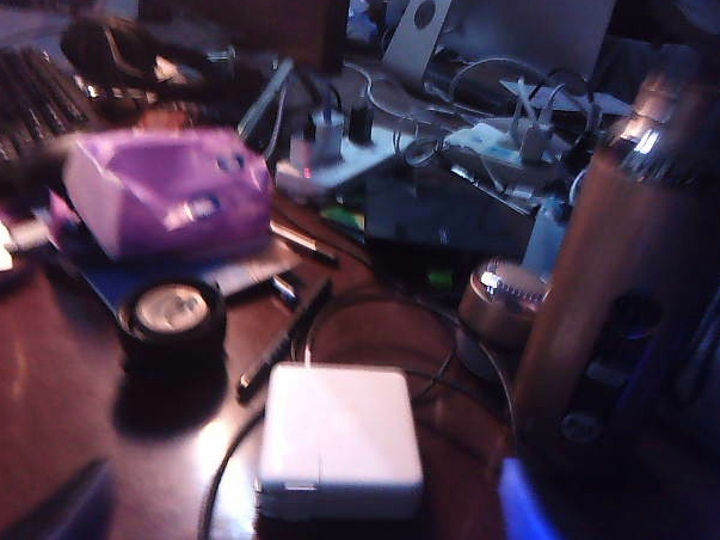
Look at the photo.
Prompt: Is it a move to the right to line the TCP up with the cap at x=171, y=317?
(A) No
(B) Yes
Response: (A)

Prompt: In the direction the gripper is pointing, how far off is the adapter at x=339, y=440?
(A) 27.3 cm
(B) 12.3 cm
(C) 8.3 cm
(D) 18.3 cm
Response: (B)

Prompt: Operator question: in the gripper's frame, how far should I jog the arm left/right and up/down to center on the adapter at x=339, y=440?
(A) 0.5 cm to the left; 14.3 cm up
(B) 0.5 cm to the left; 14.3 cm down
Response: (B)

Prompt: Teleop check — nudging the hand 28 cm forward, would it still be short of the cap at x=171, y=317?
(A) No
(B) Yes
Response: (A)

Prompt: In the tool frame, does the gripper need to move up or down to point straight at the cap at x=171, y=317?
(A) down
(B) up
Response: (A)

